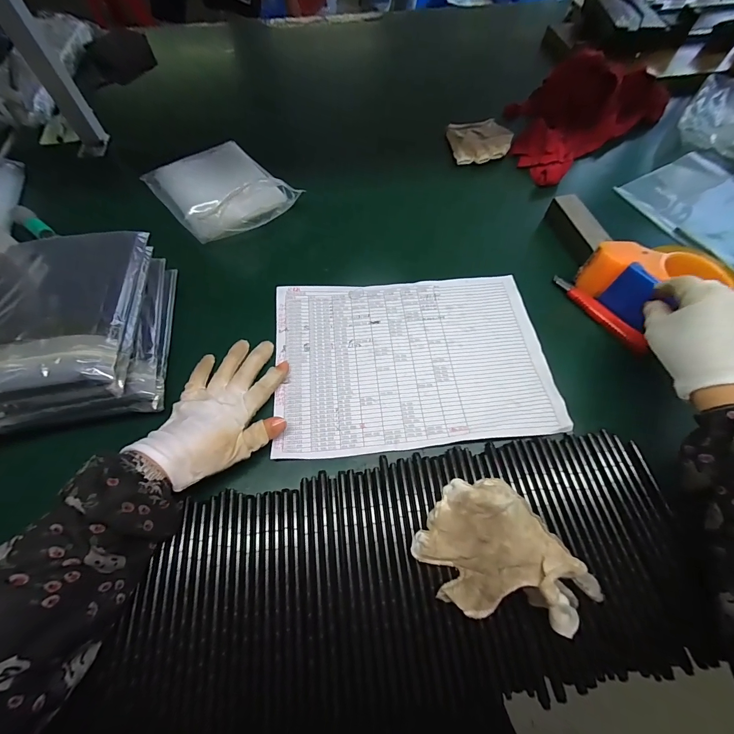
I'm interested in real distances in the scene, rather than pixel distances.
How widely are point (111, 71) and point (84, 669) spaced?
1.024 m

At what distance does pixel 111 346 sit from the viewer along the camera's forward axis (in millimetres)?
290

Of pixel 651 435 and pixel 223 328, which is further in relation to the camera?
pixel 223 328

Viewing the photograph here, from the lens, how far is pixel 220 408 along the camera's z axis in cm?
31.4

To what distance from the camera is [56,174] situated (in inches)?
22.47

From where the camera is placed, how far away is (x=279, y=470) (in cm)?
31.5

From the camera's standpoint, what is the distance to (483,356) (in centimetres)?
38.0

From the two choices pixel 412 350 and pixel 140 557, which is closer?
pixel 140 557

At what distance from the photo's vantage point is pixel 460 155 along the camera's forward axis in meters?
0.546

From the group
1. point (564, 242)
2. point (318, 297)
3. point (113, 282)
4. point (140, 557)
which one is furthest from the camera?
point (564, 242)

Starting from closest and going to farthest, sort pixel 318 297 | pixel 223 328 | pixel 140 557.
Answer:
pixel 140 557, pixel 318 297, pixel 223 328

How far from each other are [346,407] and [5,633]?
0.263 meters

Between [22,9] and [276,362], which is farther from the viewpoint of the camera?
[22,9]

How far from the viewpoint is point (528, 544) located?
10.60 inches

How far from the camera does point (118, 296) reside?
0.316 meters

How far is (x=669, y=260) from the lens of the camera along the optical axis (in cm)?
37.5

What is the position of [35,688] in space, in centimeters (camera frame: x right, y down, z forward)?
(-19.5, 18.9, 20.0)

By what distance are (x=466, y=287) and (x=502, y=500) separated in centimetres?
25.5

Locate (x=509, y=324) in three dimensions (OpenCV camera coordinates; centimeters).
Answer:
(16.6, -5.0, 39.9)

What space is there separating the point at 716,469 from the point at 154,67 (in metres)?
1.167

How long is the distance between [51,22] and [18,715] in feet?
3.885

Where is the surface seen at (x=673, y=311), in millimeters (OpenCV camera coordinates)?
(261, -47, 291)

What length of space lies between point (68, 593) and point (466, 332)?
0.396 metres
